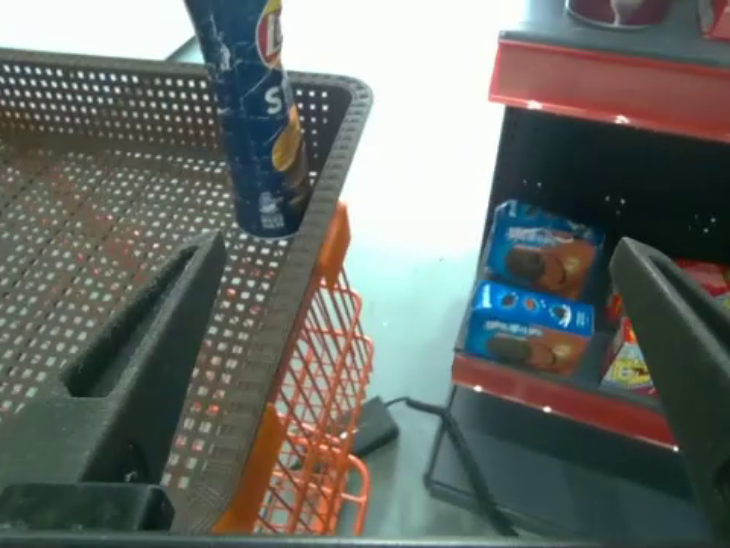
The camera sees the spot at (239, 180) at a depth of 34.4cm.
Measured in 3D, the distance from the spot at (209, 516) to the spot at (216, 349) is 16.1cm.
Measured from the camera, the spot at (209, 516) is 18.6cm away.
The spot at (303, 163) is at a depth of 35.9cm.
The camera sees the spot at (216, 349) at a depth of 33.5cm.
